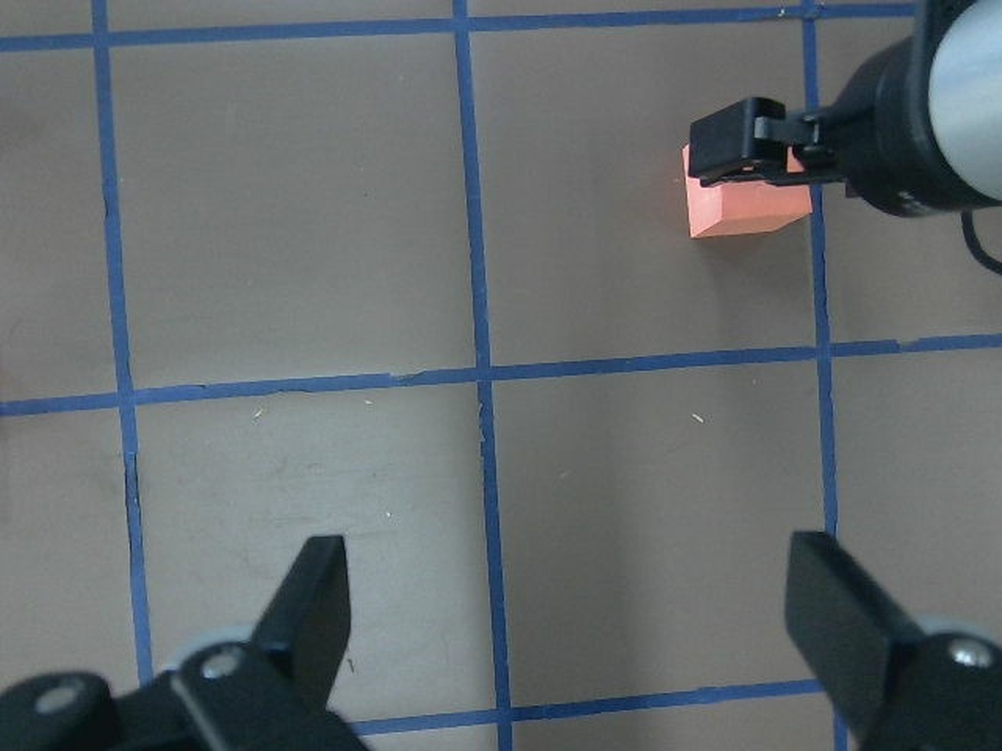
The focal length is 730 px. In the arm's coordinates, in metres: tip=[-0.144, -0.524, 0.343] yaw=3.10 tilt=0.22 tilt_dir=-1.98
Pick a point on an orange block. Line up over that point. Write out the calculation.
Orange block: at (728, 207)
Where the gripper would land: (502, 430)
Offset right in the picture ≈ 0.137 m
Offset up in the picture ≈ 0.140 m
Picture right, in the arm's axes = (cos(yaw), sin(yaw)) = (cos(3.10), sin(3.10)) = (-0.999, 0.042)
Picture up, in the arm's axes = (-sin(yaw), cos(yaw)) = (-0.042, -0.999)
Move = offset right × picture right + offset up × picture up = 0.137 × (-0.999, 0.042) + 0.140 × (-0.042, -0.999) = (-0.143, -0.134) m
Goal = tip + move = (-0.144, -0.524) + (-0.143, -0.134) = (-0.287, -0.658) m
Distance to move = √((-0.143)² + (-0.134)²) = 0.196 m
Lined up already (within 0.02 m)? 0.196 ≥ 0.02, so no
